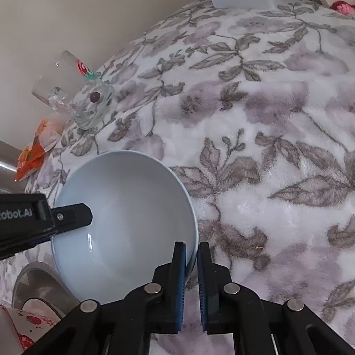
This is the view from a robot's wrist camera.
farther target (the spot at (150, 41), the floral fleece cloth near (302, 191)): the spot at (150, 41)
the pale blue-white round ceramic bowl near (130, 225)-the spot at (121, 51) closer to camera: the pale blue-white round ceramic bowl near (130, 225)
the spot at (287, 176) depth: 13.4 cm
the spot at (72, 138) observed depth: 32.2 cm
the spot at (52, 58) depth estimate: 36.0 cm
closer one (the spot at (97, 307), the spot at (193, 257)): the spot at (97, 307)
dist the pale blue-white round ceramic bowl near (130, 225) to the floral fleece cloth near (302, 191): 13.5 cm
